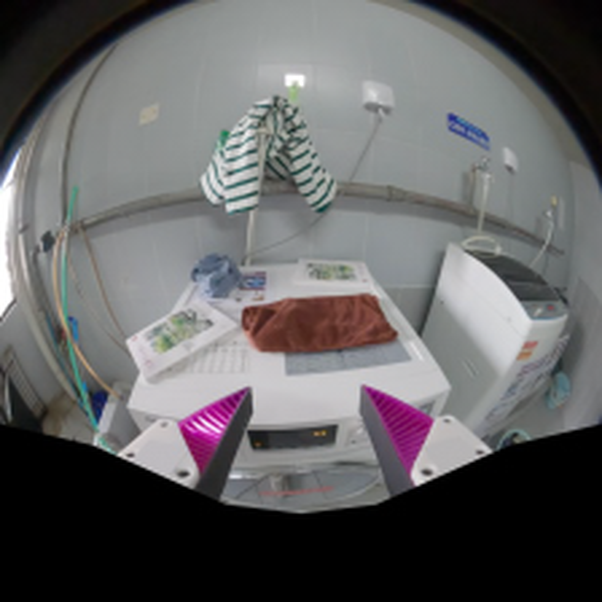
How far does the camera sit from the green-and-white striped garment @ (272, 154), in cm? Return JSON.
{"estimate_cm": 50.8}
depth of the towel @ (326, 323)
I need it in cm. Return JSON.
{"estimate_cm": 48.6}
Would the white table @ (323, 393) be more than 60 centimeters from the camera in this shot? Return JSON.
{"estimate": false}
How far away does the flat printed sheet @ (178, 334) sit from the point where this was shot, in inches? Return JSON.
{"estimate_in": 18.1}
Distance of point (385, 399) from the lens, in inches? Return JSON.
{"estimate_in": 5.0}
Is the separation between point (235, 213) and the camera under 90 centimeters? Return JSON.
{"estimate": true}
